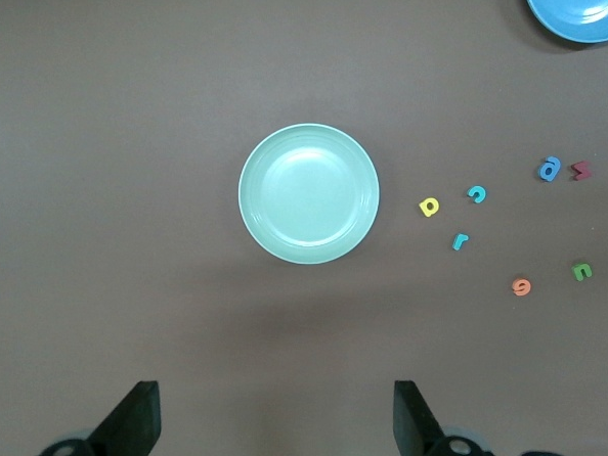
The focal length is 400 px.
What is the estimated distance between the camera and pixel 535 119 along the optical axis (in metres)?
0.569

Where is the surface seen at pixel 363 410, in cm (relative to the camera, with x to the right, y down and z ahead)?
(9.8, 29.9, 63.8)

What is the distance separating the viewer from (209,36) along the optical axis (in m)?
0.549

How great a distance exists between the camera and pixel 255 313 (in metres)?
0.611

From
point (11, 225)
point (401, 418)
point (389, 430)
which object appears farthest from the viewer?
point (389, 430)

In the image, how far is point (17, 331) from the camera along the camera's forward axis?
24.17 inches

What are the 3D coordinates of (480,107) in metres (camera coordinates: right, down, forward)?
(0.251, -0.171, 0.566)

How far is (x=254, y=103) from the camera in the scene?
0.563 metres

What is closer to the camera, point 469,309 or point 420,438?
point 420,438

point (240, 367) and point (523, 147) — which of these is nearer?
point (523, 147)

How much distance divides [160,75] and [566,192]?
2.008ft

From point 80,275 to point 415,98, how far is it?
562 millimetres

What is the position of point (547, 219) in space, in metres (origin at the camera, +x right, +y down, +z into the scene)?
(0.365, -0.013, 0.592)

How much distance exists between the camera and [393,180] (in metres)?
0.582

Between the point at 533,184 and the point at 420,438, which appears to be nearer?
the point at 420,438

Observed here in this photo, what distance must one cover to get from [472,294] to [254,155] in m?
0.391

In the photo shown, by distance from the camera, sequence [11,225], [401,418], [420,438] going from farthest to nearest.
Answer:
[11,225]
[401,418]
[420,438]

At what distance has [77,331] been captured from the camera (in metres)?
0.615

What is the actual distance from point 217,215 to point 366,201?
219 millimetres

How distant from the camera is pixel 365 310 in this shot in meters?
0.612

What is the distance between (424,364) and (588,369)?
0.877 ft

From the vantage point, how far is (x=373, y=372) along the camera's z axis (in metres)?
0.628

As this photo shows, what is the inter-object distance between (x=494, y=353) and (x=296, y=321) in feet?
1.056
